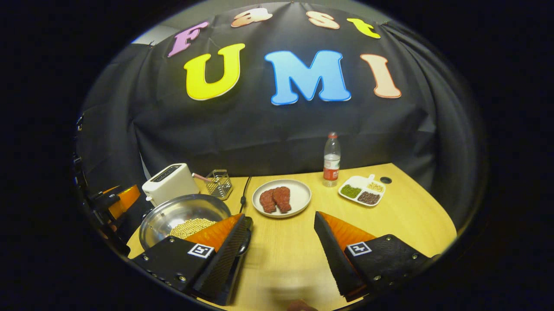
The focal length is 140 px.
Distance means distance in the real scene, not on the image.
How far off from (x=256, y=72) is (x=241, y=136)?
0.32 m

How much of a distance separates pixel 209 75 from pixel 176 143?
1.362 ft

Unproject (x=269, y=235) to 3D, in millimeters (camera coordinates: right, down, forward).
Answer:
(-22, 236, 325)

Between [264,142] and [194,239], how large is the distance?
1.717ft

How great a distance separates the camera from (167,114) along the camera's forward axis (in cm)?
50.6

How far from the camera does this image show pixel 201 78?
1.470 ft

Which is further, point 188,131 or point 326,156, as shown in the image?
point 188,131

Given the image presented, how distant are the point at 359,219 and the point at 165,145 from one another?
92.7cm

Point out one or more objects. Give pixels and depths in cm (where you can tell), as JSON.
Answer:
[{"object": "pot", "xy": [169, 214], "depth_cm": 27.8}, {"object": "black cable", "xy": [245, 190]}, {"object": "water bottle", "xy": [331, 160]}, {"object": "divided dish", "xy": [362, 190], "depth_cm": 41.6}, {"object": "dark induction cooktop", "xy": [232, 276]}]

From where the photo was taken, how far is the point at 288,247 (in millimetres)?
277

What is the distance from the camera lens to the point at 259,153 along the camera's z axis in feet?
1.96

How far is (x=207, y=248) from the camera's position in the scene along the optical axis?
2.45 inches

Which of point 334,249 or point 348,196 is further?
point 348,196

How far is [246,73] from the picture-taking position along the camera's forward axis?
1.524 ft

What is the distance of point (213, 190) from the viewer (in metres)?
0.47

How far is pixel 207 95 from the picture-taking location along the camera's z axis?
0.48m

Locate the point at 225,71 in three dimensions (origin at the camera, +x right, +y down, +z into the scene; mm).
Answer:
(-220, -417, 441)

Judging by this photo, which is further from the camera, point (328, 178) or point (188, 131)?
point (188, 131)
